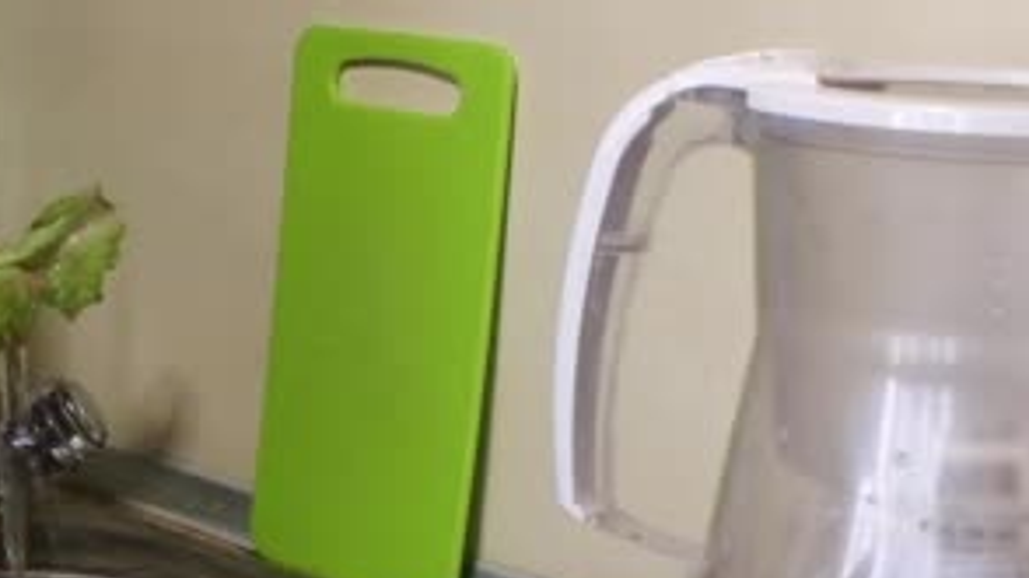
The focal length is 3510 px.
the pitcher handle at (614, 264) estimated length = 0.16 m.
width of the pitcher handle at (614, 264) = 0.02 m.
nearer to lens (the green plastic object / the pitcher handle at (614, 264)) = The pitcher handle.
